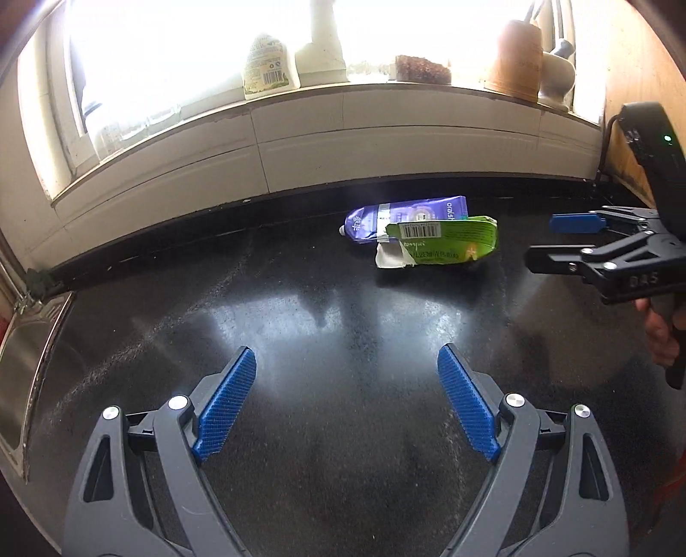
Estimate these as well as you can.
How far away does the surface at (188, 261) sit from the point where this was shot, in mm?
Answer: Around 320 millimetres.
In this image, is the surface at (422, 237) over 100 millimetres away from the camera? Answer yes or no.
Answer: yes
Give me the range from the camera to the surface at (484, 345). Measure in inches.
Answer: Around 7.8 inches.
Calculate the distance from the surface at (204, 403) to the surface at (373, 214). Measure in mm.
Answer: Approximately 262 millimetres.
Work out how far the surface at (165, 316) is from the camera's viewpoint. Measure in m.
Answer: Estimated at 0.252 metres.
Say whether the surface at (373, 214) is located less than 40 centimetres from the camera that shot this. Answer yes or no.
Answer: yes
